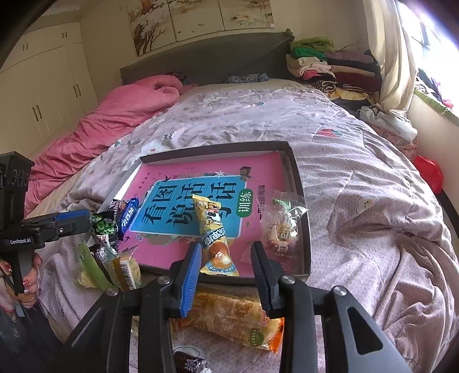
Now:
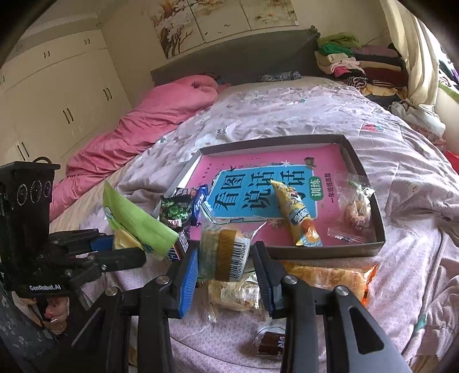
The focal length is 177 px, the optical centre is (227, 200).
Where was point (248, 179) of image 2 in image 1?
[178, 191]
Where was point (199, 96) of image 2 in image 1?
[158, 98]
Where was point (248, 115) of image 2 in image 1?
[200, 119]
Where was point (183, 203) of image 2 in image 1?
[108, 219]
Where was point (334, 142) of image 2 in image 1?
[277, 149]
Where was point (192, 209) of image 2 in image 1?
[119, 224]
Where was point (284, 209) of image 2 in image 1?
[199, 228]
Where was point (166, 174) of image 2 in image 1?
[108, 184]
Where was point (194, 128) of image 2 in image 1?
[147, 132]
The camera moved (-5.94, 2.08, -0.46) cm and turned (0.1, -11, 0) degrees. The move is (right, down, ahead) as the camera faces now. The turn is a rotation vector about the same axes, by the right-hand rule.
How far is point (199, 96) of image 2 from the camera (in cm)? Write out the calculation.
Match in image 1: (158, 98)
Lens distortion: too large to triangulate
Depth ≈ 80.4 cm
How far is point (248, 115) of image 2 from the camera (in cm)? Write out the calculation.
Match in image 1: (200, 119)
Lens distortion: too large to triangulate
Depth ≈ 56.1 cm
